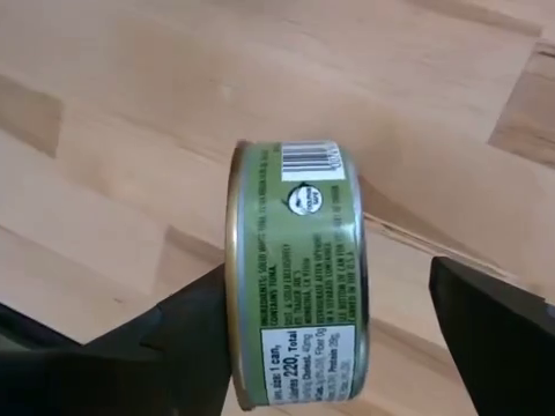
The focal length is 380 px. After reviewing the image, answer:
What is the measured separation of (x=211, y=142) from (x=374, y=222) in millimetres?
81

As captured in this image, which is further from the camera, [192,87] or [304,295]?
[192,87]

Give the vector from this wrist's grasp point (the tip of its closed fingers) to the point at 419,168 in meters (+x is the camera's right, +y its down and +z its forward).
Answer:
(0.038, -0.035, 0.040)

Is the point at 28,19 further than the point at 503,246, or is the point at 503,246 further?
the point at 28,19

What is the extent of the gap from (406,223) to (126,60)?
14.6cm

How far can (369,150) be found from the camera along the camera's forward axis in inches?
6.01

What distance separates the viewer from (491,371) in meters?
0.07

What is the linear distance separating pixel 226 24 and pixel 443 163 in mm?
107

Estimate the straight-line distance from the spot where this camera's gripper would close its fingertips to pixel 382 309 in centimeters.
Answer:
6.9

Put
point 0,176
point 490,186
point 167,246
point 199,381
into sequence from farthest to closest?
point 0,176 > point 167,246 > point 490,186 > point 199,381

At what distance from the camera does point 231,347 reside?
88 millimetres

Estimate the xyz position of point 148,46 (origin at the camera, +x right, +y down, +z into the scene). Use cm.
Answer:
(-5.7, -7.2, 17.3)

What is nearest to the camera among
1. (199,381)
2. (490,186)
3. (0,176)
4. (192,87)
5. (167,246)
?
(199,381)

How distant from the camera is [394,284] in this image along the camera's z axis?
0.530 ft

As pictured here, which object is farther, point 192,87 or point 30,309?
point 30,309

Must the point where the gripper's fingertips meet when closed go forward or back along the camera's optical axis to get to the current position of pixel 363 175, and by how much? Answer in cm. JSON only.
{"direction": "forward", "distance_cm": 4.8}

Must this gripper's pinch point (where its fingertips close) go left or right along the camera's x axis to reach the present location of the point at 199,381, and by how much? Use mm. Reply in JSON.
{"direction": "left", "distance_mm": 34}

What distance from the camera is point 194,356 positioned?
70mm

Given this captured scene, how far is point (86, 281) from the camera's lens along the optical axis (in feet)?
0.70

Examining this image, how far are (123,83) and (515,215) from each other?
181 mm

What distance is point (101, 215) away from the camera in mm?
201

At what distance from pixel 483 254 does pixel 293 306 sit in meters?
0.10

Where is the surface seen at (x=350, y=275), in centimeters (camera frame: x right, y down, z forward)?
(1.7, 1.6, 8.5)

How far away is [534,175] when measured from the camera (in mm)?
136

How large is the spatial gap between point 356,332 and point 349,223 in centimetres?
2.6

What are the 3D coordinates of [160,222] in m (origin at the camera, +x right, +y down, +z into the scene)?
(-0.058, 0.007, 0.191)

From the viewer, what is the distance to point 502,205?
0.14m
